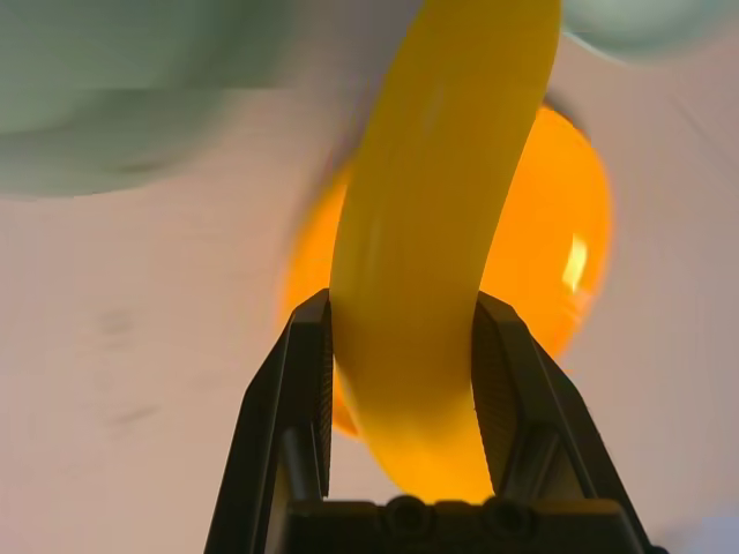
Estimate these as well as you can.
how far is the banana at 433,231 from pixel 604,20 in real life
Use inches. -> 6.7 inches
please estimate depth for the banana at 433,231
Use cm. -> 9.9 centimeters
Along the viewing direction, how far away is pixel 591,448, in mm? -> 78 millimeters
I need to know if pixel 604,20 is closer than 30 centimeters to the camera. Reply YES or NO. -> YES
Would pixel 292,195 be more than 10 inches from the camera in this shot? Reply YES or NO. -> NO
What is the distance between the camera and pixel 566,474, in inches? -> 3.0 inches
